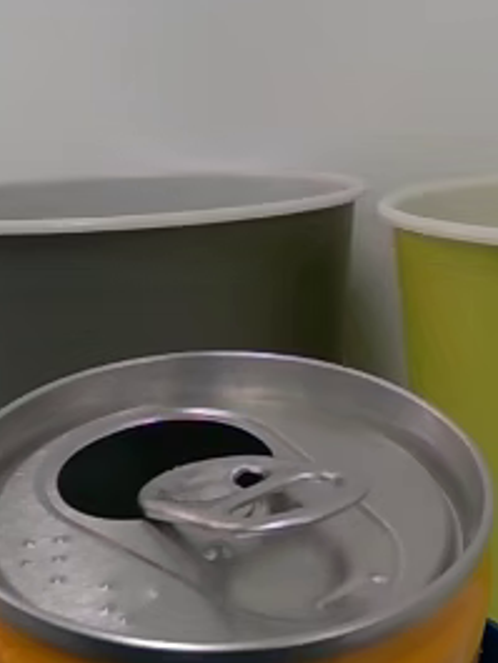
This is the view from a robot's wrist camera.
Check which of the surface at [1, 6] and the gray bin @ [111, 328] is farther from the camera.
The surface at [1, 6].

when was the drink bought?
Can't tell the purchase date from a photo.

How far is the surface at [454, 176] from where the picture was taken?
42.9 centimeters.

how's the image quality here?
It's a bit soft and grainy, with fairly dull lighting.

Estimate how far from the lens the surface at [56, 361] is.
31.8 centimeters.

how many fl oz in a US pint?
16 US fl oz

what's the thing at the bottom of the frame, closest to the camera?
It's a metal drink can with its top opened.

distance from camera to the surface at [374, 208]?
44.2 centimeters.

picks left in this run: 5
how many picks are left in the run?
There are 5 picks left.

